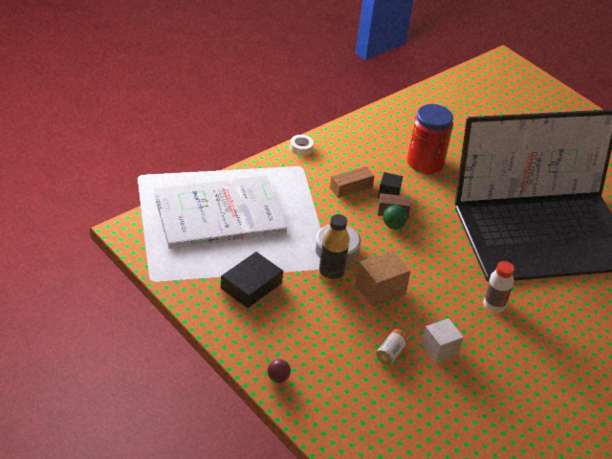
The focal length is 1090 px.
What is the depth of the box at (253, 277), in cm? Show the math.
Real size ≈ 9.9 cm
Edge pixels: (230, 295), (273, 263)
Apparent size = √((273 - 230)² + (295 - 263)²) = 54 px
Distance from the camera = focal length · real size / apparent size = 1090 · 9.9 / 54 = 199.8 cm
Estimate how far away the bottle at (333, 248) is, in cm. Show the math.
Real size ≈ 4.6 cm
Edge pixels: (321, 247), (347, 251)
Apparent size = √((347 - 321)² + (251 - 247)²) = 26 px
Distance from the camera = focal length · real size / apparent size = 1090 · 4.6 / 26 = 192.8 cm
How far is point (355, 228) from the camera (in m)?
2.135
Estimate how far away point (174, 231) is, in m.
2.061
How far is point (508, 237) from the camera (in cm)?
213.4
